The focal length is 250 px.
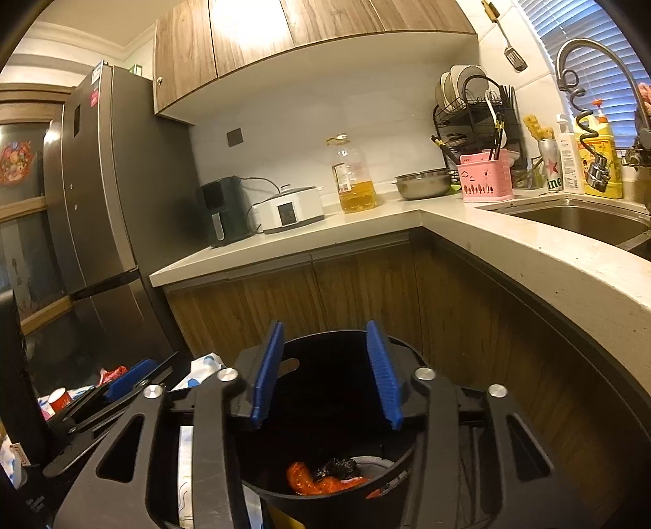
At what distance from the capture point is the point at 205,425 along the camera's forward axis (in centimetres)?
5.6

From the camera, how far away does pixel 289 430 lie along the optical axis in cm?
30.4

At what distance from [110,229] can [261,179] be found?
78.0cm

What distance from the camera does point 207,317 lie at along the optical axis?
2.740 feet

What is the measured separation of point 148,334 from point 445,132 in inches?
63.00

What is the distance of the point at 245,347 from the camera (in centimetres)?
85.2

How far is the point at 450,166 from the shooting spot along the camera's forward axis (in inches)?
42.82

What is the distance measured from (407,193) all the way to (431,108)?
0.545 m

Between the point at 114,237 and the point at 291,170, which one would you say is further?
the point at 291,170

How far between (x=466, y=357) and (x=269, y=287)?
596 mm

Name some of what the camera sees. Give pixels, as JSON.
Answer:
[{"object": "fridge", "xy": [98, 211]}, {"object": "dark scrap", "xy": [340, 466]}, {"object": "sink", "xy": [570, 221]}]

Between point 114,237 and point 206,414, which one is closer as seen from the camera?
point 206,414

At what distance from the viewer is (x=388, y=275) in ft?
2.379

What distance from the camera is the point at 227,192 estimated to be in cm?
104.6

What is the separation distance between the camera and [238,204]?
108.7 cm

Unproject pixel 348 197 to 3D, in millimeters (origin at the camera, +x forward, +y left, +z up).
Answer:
(990, -99, 279)

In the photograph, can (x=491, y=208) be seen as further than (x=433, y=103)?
No

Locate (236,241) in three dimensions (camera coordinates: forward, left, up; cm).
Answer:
(105.6, 38.6, 11.0)
